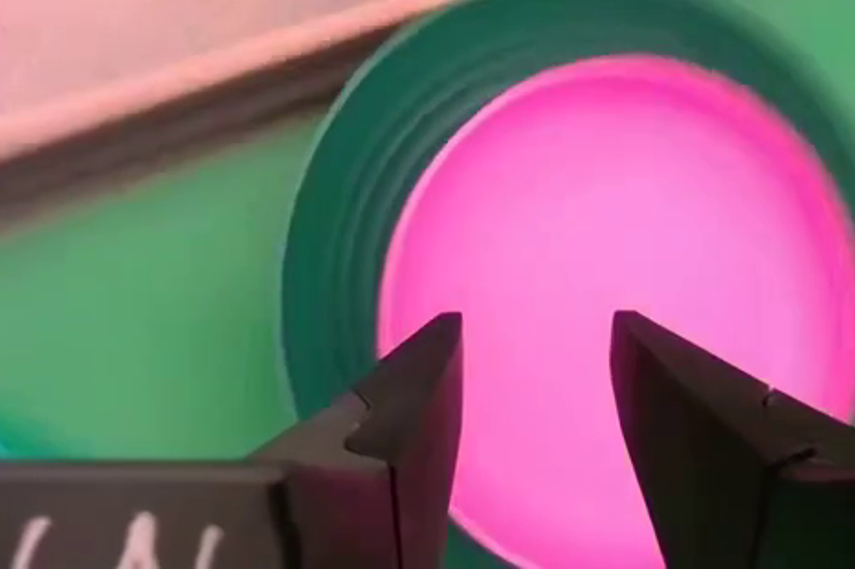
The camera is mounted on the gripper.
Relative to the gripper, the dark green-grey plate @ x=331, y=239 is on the left.
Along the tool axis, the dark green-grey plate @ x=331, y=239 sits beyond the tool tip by 3.5 in.
